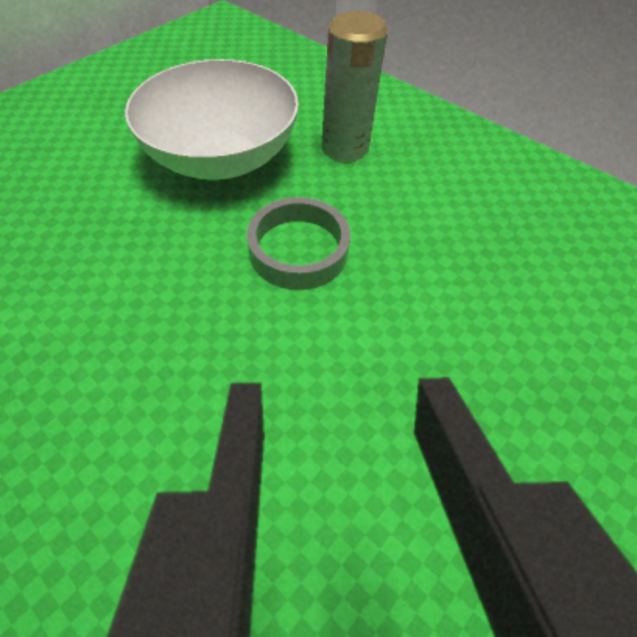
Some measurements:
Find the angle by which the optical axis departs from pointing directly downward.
Around 34°.
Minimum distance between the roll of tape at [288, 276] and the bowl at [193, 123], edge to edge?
Around 40 mm.
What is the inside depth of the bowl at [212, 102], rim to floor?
Around 59 mm.
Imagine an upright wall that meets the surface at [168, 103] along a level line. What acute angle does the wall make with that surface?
Around 34°.
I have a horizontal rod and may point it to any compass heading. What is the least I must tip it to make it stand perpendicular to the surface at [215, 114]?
Around 50°.
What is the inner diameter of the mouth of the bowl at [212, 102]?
Around 164 mm.
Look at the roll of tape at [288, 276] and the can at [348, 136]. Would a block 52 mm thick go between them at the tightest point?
Yes.
